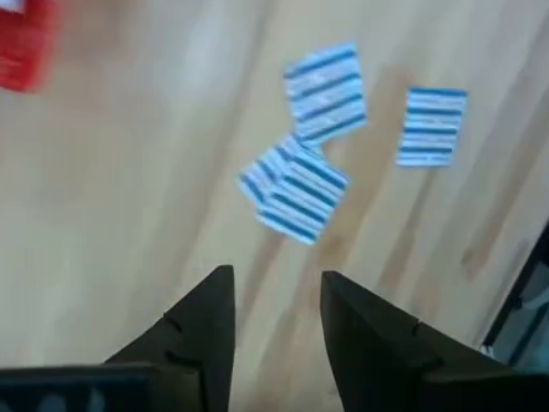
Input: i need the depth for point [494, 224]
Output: 418 mm
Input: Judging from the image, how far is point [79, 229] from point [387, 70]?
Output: 255 mm
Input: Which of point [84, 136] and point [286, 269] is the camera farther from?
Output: point [286, 269]
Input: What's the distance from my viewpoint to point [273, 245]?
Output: 323 mm
